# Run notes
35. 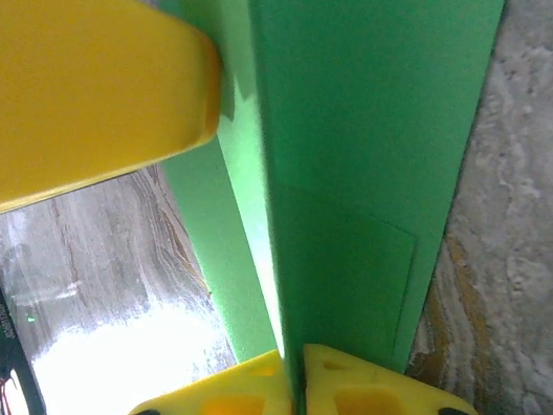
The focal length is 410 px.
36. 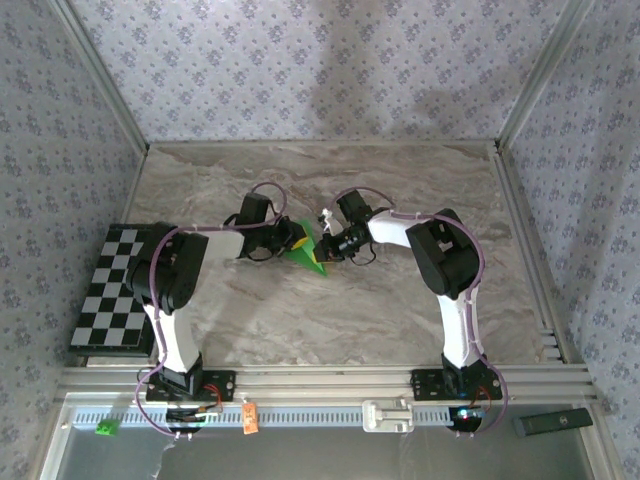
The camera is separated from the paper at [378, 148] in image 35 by 3.1 inches.
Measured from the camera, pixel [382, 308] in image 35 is 3.2 inches away.
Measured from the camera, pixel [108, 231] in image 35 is 7.2 inches away.
